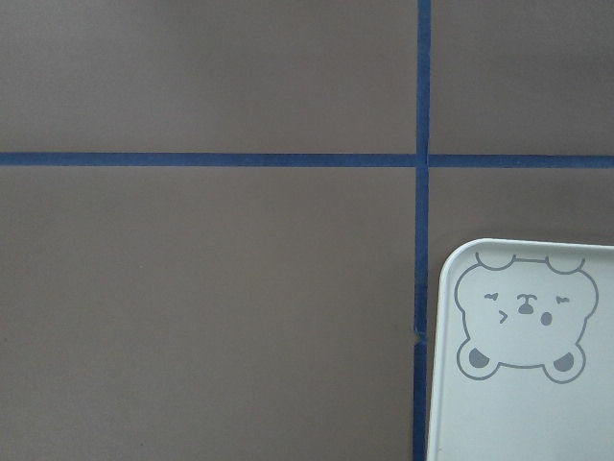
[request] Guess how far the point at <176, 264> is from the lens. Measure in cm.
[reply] approx. 33.9 cm
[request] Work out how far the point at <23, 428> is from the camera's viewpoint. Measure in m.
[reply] approx. 0.340 m
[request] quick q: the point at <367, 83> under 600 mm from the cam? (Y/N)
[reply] Y
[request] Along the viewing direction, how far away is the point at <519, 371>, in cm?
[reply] approx. 34.5 cm
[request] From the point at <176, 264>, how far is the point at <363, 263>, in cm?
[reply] approx. 14.3 cm
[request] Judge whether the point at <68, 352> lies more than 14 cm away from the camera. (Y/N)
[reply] Y
